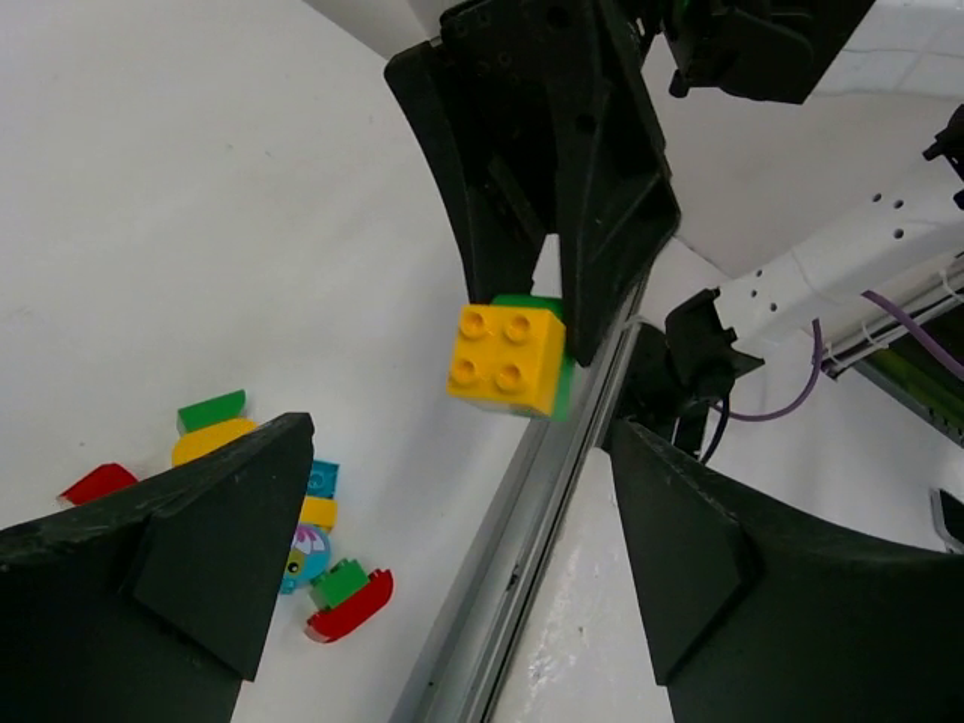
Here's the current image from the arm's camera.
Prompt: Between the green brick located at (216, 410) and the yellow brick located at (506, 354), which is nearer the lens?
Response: the yellow brick

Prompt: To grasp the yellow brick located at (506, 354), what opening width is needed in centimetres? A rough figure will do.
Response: 4cm

